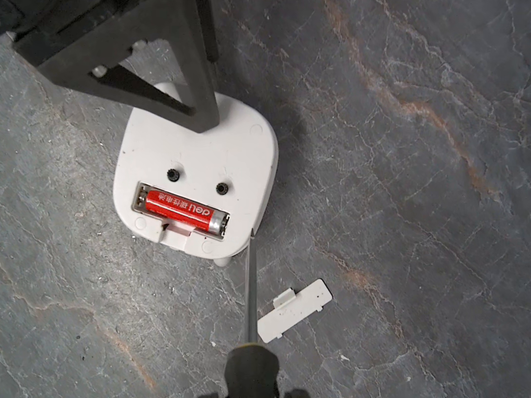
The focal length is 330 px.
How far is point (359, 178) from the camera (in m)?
0.231
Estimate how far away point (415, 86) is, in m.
0.224
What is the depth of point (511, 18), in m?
0.218
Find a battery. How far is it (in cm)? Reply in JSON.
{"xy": [157, 202], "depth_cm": 19.5}
